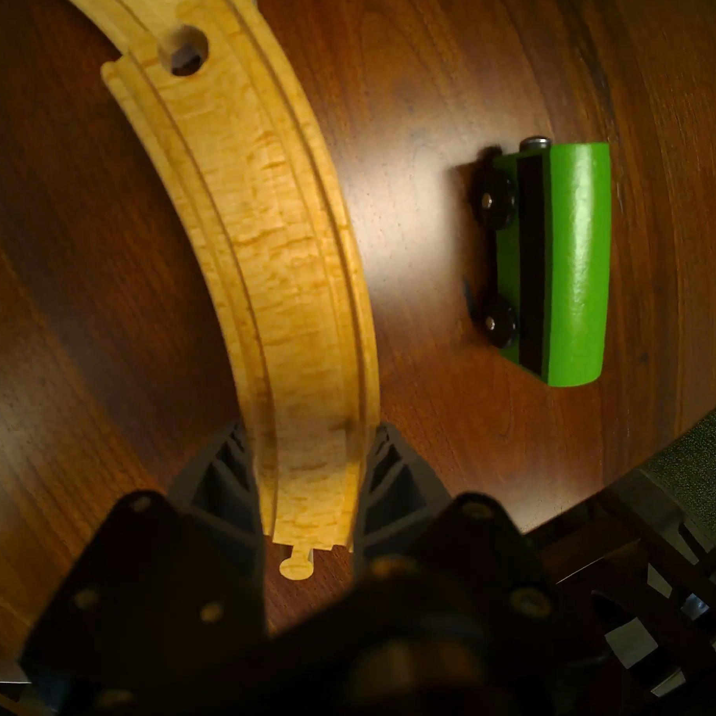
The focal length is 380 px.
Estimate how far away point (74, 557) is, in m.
0.157
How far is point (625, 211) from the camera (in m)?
0.134
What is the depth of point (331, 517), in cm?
12.4
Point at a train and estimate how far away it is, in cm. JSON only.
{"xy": [555, 262], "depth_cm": 10.1}
